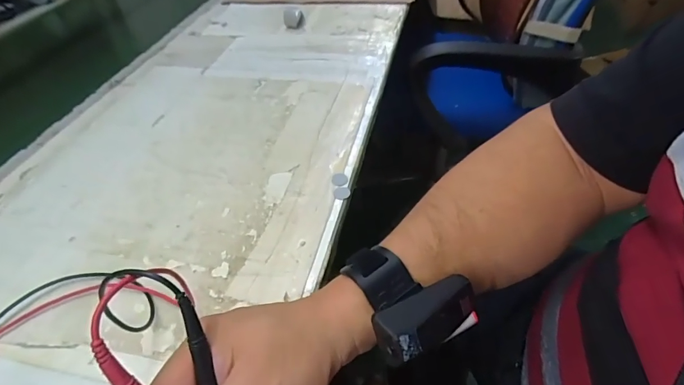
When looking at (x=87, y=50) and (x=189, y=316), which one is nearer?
(x=189, y=316)

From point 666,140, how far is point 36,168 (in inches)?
24.67

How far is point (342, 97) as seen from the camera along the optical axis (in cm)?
55.9

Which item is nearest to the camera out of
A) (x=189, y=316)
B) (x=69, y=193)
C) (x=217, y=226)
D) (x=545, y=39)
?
(x=189, y=316)

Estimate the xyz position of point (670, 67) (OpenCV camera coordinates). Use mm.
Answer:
(200, -76, 243)

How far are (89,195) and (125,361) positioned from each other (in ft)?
0.752

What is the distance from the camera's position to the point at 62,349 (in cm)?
32.2

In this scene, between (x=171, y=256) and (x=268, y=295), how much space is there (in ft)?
0.360

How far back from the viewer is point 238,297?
34.8cm

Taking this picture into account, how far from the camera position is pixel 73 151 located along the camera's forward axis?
0.516 m

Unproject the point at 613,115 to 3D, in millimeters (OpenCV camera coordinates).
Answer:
(181, -52, 266)

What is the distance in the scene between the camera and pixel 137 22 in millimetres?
1130

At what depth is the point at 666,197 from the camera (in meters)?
0.236

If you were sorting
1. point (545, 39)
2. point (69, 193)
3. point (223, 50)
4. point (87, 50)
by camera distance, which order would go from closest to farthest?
1. point (69, 193)
2. point (223, 50)
3. point (545, 39)
4. point (87, 50)

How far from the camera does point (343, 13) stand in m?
0.770

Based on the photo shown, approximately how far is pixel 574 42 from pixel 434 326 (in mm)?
729

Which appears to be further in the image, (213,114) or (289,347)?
(213,114)

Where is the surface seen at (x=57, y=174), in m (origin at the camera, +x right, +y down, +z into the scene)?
(-0.344, -0.021, 0.481)

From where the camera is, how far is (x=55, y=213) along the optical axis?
440 millimetres

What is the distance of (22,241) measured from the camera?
0.411 m

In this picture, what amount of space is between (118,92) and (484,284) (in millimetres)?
605

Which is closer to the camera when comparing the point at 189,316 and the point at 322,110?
the point at 189,316

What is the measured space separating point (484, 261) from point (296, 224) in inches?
7.52
